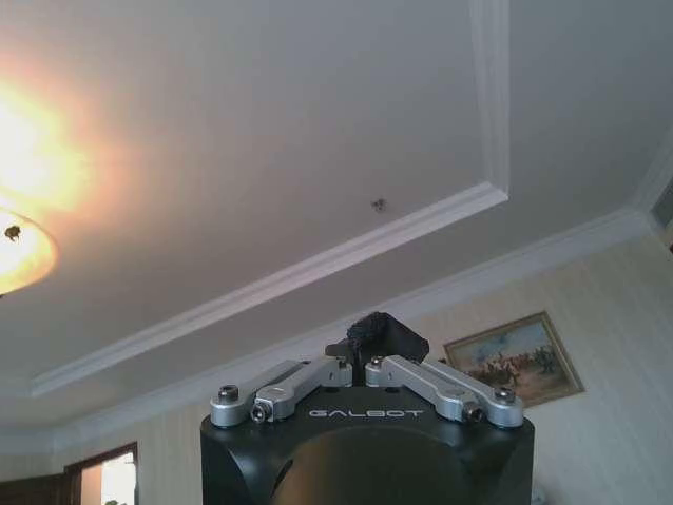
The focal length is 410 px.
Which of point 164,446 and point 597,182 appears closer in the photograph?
point 597,182

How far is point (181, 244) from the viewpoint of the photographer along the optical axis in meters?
2.290

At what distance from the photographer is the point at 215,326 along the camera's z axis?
10.128 feet

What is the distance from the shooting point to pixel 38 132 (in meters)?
1.467

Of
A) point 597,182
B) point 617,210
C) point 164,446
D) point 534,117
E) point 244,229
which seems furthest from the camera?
point 164,446

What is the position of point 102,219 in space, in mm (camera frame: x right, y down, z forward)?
(-1118, -157, 1952)

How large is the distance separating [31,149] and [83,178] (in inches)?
8.60

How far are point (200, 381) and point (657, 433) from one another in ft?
11.945

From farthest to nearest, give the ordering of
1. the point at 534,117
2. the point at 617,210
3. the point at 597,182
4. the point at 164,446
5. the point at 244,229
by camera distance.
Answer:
the point at 164,446
the point at 617,210
the point at 597,182
the point at 244,229
the point at 534,117

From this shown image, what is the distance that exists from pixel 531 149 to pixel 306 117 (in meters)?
1.223

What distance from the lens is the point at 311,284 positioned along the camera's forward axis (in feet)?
9.379

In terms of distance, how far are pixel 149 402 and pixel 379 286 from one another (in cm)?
270.6

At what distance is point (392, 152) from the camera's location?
6.832 ft

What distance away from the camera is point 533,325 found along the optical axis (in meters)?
3.130

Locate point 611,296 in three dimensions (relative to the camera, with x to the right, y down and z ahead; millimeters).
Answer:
(2012, 325, 3018)

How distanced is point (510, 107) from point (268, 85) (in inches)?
41.80

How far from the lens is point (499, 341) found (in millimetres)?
3169

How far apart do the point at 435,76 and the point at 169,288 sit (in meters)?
2.020

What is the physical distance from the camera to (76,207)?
1830mm

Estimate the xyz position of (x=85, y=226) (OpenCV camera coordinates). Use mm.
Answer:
(-1203, -127, 1957)

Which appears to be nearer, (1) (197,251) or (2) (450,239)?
(1) (197,251)

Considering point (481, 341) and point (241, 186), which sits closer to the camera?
point (241, 186)

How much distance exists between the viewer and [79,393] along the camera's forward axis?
3.600m
